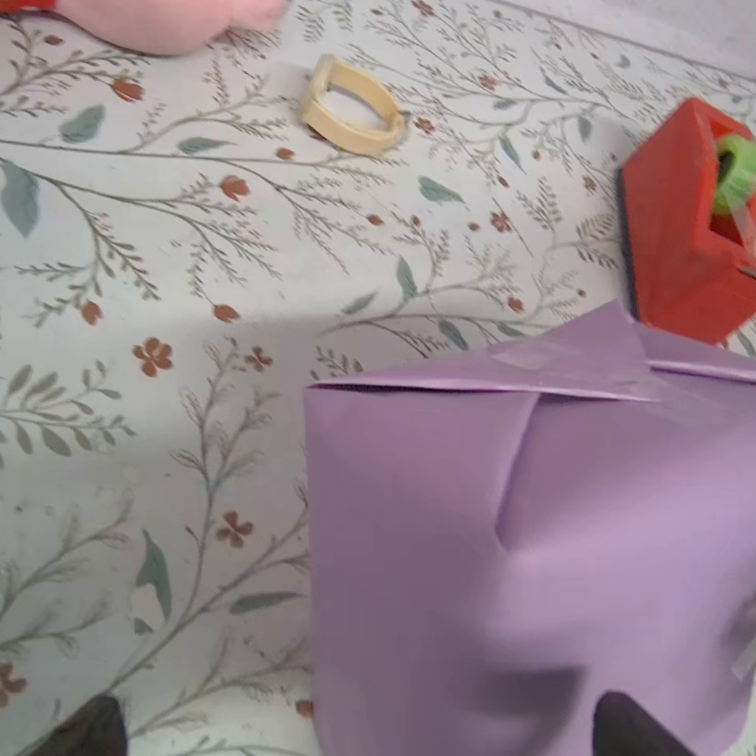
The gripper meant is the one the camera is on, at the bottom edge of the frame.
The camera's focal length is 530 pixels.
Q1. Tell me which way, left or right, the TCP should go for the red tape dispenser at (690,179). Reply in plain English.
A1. Easy: right.

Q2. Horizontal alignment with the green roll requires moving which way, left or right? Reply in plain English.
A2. Right, that's it.

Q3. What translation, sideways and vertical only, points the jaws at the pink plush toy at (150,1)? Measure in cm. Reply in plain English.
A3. You'd go 9.6 centimeters to the left and 14.1 centimeters up.

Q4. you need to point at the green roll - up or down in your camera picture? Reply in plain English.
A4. Shift up.

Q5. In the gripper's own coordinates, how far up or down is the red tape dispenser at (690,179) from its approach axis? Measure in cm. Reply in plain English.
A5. The up/down offset of the red tape dispenser at (690,179) from the tool axis, in the end effector's frame, is 6.6 centimeters up.

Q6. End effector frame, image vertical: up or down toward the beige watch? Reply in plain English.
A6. Shift up, then it points at the beige watch.

